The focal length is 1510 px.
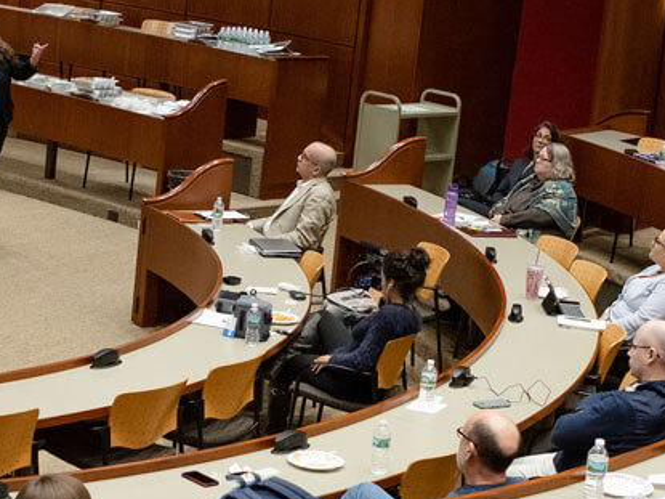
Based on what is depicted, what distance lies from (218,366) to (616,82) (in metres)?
6.93

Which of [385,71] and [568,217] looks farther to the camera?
[385,71]

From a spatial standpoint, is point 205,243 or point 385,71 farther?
point 385,71

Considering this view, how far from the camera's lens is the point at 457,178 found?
12.7 meters

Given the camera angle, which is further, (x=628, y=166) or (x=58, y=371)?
(x=628, y=166)

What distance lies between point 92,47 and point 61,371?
764 cm

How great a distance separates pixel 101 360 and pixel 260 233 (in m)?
2.84

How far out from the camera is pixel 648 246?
37.7 ft

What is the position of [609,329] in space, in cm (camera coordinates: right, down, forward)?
(130, 37, 699)

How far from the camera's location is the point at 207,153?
1170 centimetres

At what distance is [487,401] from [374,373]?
3.62 ft

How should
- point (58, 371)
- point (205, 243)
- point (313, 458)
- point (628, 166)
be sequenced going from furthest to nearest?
point (628, 166) → point (205, 243) → point (58, 371) → point (313, 458)

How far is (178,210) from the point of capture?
30.4 feet

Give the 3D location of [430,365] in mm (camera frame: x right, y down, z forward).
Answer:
(389, 460, 5994)

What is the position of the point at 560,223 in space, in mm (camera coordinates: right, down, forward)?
(1438, -164, 9472)

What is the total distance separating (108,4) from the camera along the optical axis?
47.6 feet

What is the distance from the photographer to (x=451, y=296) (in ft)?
29.0

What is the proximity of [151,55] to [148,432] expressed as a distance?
756cm

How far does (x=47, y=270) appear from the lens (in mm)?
10039

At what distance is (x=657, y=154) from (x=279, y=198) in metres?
3.20

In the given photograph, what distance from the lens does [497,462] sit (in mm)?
4830

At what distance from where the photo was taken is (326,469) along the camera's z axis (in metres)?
5.10

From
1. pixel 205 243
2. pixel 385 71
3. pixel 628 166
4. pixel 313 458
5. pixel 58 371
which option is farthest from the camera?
pixel 385 71
